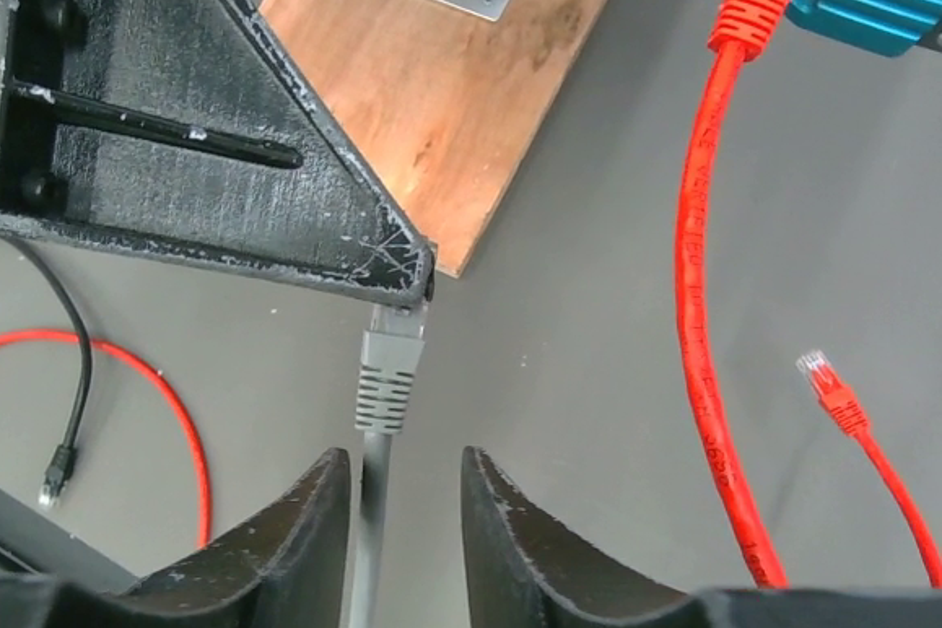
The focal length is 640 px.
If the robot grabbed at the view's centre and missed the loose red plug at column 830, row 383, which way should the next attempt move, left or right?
Right.
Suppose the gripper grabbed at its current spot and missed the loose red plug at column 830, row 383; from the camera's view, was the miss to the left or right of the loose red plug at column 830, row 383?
Left.
